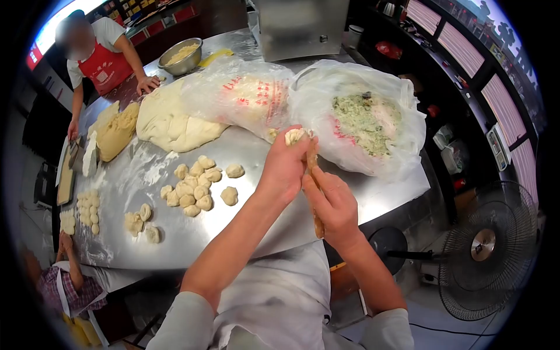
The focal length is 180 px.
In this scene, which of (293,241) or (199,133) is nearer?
(293,241)

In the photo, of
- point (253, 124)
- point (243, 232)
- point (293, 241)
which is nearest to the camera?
point (243, 232)

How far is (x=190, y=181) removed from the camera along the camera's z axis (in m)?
0.480

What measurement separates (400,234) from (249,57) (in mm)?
1701

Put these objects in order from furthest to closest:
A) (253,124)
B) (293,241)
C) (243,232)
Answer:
(253,124)
(293,241)
(243,232)

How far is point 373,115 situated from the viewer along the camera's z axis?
1.430ft

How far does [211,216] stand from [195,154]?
0.691ft

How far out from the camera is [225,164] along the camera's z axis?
1.730 feet

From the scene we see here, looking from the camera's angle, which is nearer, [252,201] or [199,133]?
[252,201]

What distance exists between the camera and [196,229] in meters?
0.465

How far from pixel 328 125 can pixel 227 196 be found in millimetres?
317

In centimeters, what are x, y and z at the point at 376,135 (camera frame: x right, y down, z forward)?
(27.0, -9.4, 42.5)

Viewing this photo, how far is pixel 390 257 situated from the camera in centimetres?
109.2

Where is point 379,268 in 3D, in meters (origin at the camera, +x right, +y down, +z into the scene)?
(0.206, 0.197, 0.275)

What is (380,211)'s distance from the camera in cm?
46.1

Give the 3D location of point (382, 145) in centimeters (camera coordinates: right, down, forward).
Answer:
(28.5, -6.6, 42.4)

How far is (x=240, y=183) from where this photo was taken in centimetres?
50.8

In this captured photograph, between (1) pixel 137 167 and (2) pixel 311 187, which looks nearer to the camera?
(2) pixel 311 187

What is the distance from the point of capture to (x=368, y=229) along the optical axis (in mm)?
1235

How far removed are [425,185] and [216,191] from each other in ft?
2.297

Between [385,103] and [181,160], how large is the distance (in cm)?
68.2

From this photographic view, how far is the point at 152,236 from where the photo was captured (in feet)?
1.420

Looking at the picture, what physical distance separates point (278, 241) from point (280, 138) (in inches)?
11.00
